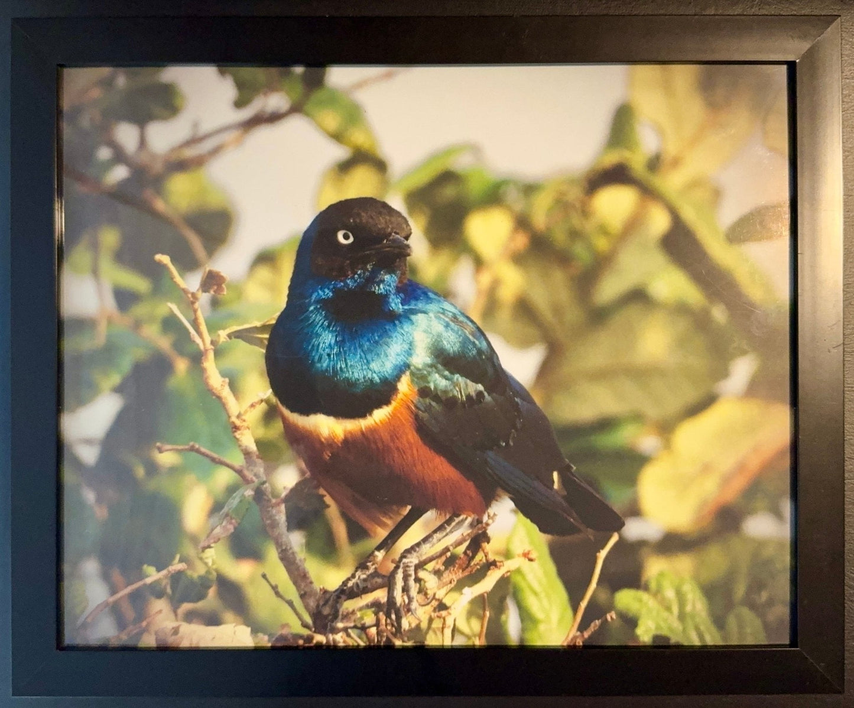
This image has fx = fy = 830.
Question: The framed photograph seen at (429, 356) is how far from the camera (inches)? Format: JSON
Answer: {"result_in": 22.5}

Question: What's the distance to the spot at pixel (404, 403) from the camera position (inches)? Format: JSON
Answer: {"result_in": 22.4}

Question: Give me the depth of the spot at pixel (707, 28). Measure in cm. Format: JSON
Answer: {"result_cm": 57.5}

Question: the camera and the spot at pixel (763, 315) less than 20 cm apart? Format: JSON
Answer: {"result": false}

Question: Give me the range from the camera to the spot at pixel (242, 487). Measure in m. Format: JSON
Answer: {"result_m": 0.575}

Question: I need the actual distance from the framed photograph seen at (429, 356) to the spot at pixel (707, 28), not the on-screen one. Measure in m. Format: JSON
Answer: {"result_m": 0.297}

